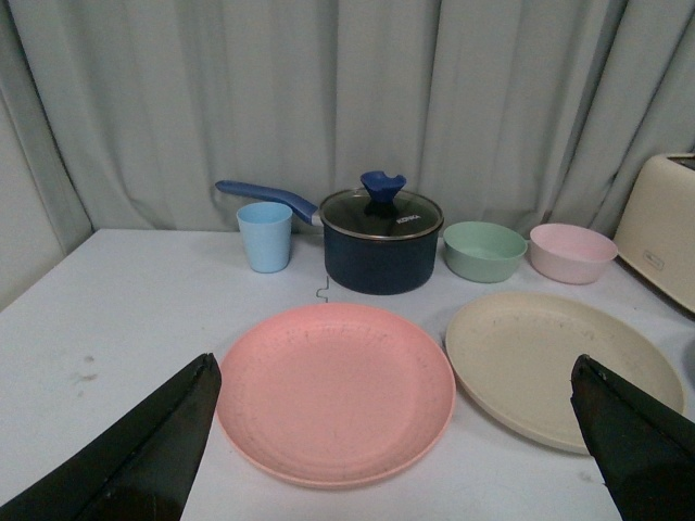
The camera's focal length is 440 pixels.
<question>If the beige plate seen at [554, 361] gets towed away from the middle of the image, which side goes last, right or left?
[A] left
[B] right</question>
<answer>[A] left</answer>
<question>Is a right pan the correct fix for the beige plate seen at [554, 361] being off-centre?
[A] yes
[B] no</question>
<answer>[A] yes</answer>
